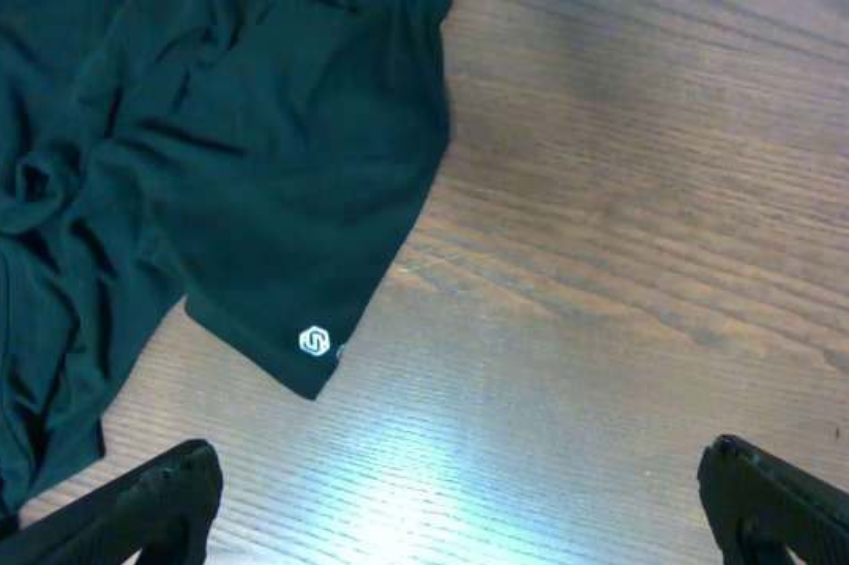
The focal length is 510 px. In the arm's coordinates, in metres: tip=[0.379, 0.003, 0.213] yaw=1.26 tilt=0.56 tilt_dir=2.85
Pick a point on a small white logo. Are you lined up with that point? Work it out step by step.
Small white logo: at (316, 341)
Going straight down, the gripper lands at: (464, 375)
Gap right in the picture ~ -0.090 m
Gap up in the picture ~ 0.019 m
Picture right, in the arm's axes = (cos(yaw), sin(yaw)) = (cos(1.26), sin(1.26)) = (0.306, 0.952)
Picture up, in the arm's axes = (-sin(yaw), cos(yaw)) = (-0.952, 0.306)
Move = gap right * picture right + gap up * picture up = -0.090 * (0.306, 0.952) + 0.019 * (-0.952, 0.306) = (-0.046, -0.080) m
Target = tip + move = (0.379, 0.003) + (-0.046, -0.080) = (0.333, -0.077) m
Length of the move = sqrt((-0.046)**2 + (-0.080)**2) = 0.092 m
Lined up (within 0.02 m)? 0.092 >= 0.02, so no
